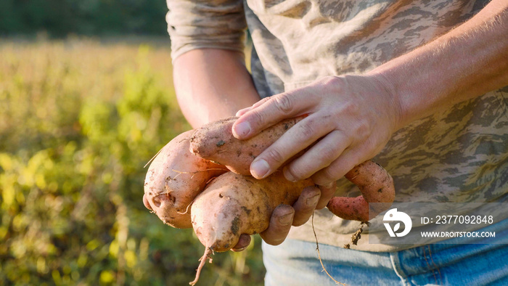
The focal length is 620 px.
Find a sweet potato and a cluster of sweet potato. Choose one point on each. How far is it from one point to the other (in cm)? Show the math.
Sweet potato: at (251, 148), depth: about 58.4 cm
Cluster of sweet potato: at (232, 191), depth: about 60.3 cm
Difference in the image plane: about 4.6 cm
Depth difference = 60.3 - 58.4 = 1.9 cm
Total distance = sqrt(difference in the image plane^2 + depth difference^2) = sqrt(4.6^2 + 1.9^2) = 5.0 cm
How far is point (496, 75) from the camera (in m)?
0.56
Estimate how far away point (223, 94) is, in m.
0.71
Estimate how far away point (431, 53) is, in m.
0.56
